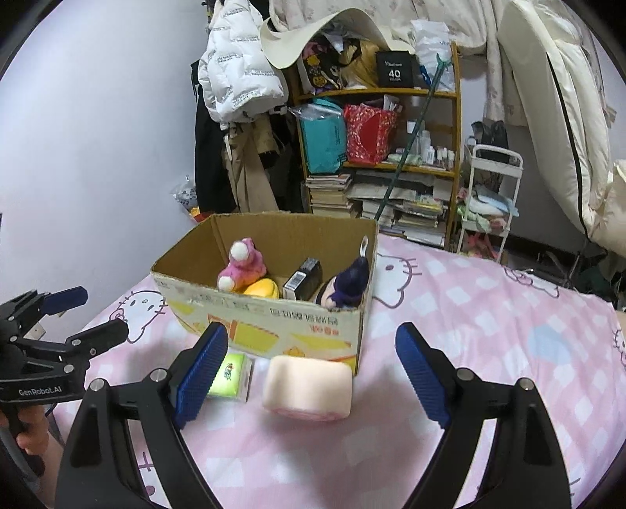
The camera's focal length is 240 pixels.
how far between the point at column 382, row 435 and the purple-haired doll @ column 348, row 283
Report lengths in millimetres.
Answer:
The distance is about 154 mm.
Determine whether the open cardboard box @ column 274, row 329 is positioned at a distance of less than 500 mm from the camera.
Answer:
yes
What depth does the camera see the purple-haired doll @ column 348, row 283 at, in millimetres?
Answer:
It's 216 mm away.
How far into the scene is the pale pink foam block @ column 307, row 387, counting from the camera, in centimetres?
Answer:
Close to 19.2 cm.
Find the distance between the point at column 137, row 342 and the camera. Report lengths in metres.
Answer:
Around 0.292 m.
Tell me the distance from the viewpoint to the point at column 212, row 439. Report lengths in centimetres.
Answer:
It's about 18.4 cm away.
